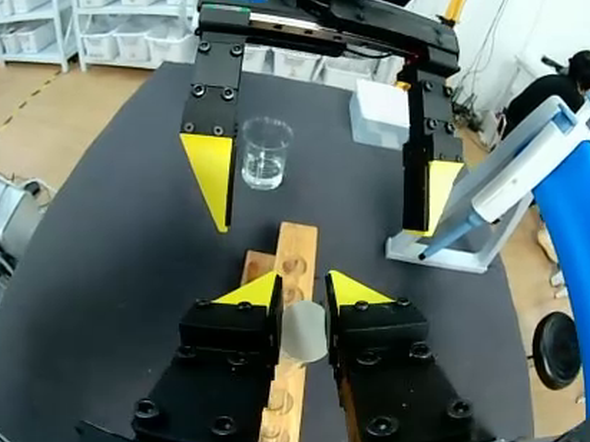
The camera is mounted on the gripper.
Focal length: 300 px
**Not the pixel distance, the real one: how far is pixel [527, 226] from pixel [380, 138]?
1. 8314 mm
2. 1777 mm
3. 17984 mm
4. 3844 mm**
2. 1777 mm

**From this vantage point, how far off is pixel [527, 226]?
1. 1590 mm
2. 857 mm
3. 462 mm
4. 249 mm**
1. 1590 mm

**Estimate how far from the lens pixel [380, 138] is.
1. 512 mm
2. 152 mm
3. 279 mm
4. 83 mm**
1. 512 mm

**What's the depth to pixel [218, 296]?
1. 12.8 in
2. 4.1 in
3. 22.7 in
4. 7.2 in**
1. 12.8 in

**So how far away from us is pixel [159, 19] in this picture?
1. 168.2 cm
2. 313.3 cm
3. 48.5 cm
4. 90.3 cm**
1. 168.2 cm

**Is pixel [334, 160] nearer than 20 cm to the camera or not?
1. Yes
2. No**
2. No

